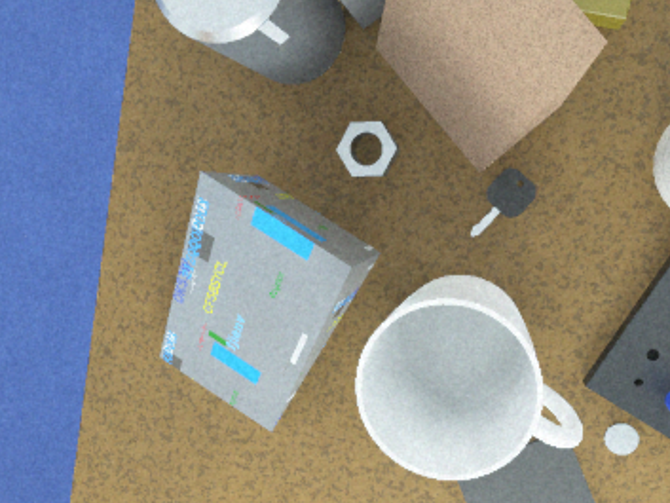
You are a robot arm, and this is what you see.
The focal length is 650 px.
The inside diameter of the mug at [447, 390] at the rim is 0.08 meters.
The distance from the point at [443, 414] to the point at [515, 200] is 0.14 meters.
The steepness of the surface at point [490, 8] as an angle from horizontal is 70 deg.
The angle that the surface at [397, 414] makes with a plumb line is 1 deg.
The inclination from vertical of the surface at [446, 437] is 1 deg.
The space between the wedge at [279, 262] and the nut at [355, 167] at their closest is 0.03 meters.
